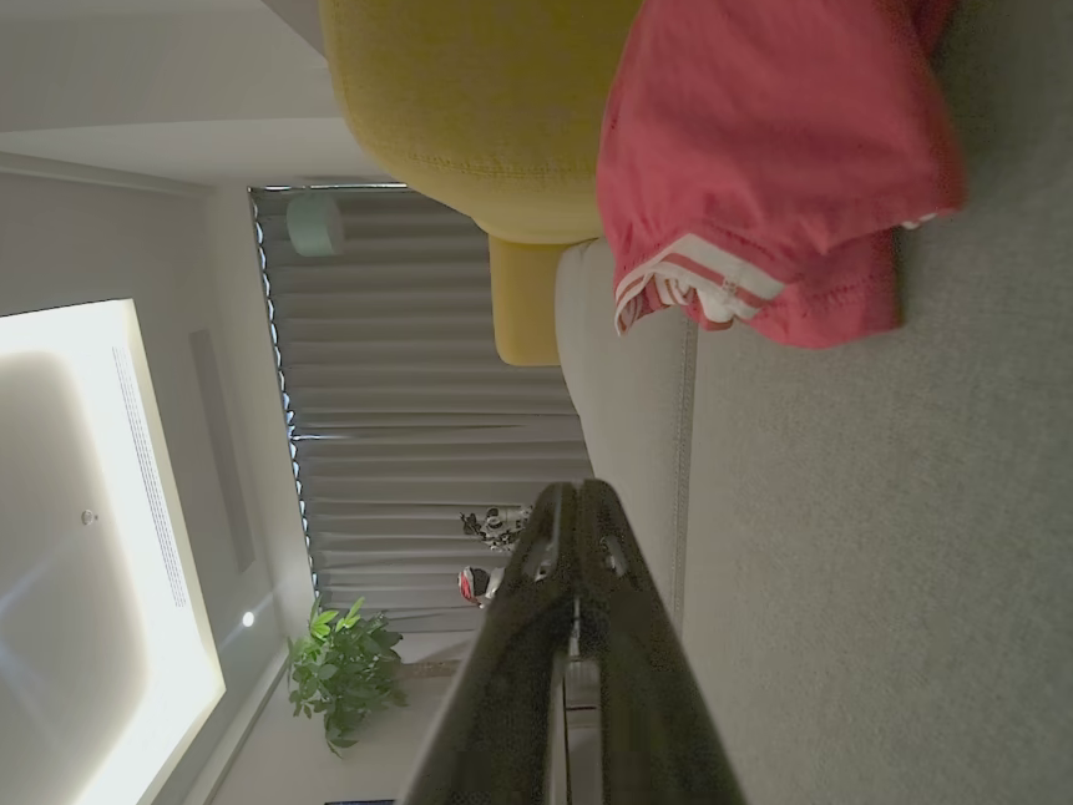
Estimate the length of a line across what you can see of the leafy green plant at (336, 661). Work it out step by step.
Actual size ≈ 63.1 cm
Endpoints: (309, 630), (379, 710)
Size in the image = √((379 − 309)² + (710 − 630)²) = 106 px
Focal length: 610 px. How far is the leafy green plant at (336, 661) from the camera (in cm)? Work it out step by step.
Distance from the camera = focal length × actual size / size in the image = 610 × 63.1 / 106 = 363.1 cm
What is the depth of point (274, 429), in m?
3.841
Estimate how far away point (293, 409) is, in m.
3.879
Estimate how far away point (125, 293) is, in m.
2.860
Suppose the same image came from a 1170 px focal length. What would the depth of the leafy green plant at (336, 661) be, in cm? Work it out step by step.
Distance from the camera = focal length × actual size / size in the image = 1170 × 63.1 / 106 = 696.5 cm
